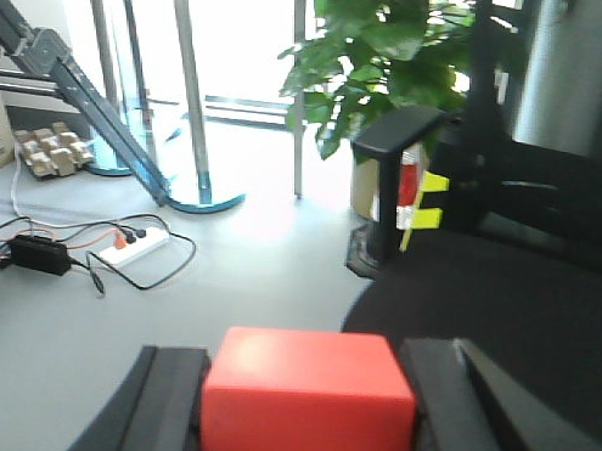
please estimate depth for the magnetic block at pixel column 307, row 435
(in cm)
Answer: around 8.8 cm
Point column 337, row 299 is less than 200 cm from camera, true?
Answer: yes
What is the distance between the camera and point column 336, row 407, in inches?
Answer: around 3.5 in
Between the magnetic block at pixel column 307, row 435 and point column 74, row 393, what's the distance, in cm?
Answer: around 143.0 cm
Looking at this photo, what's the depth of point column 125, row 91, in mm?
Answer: around 2255 mm
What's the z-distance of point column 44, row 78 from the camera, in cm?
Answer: around 139.9 cm
